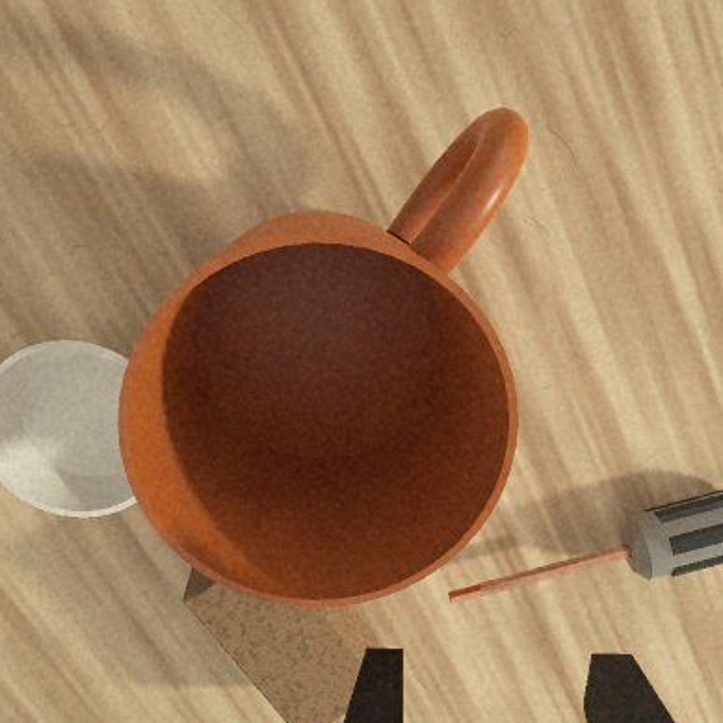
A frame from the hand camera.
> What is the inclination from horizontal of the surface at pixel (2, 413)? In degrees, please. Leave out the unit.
68
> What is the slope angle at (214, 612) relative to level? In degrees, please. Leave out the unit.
0
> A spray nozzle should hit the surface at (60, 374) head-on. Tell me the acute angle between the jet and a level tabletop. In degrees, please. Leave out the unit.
90
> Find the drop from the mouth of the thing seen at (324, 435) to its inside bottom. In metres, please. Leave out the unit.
0.075
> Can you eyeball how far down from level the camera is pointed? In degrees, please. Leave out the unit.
75
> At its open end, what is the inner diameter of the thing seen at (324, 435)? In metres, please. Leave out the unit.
0.072
